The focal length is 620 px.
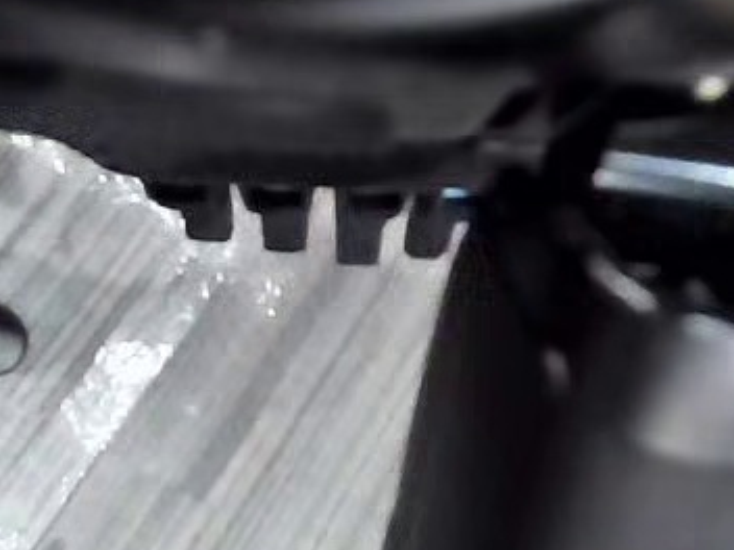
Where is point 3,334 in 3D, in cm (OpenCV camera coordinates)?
(-31.6, 5.2, 51.8)

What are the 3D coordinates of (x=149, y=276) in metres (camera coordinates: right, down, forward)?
(-0.219, 0.001, 0.610)

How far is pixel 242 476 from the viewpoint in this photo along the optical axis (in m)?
0.635

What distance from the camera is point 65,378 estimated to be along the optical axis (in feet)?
1.883

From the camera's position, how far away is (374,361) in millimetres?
704

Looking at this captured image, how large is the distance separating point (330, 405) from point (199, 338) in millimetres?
164

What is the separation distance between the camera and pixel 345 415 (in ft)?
2.258

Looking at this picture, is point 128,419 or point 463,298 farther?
point 128,419

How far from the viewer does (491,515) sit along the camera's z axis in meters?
0.058

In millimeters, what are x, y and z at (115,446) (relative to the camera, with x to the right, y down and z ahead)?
(-247, 170, 588)

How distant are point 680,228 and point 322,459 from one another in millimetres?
655

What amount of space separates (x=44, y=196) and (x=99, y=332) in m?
0.138

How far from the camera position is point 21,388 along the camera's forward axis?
553 mm

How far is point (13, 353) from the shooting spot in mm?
533

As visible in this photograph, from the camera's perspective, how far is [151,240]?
612 millimetres

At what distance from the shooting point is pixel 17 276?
561 mm

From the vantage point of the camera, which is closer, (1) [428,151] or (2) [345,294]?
(1) [428,151]

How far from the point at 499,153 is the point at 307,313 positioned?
2.031 feet

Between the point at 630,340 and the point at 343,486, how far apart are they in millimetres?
677

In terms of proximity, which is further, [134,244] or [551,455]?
[134,244]

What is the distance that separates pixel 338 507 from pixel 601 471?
0.677m
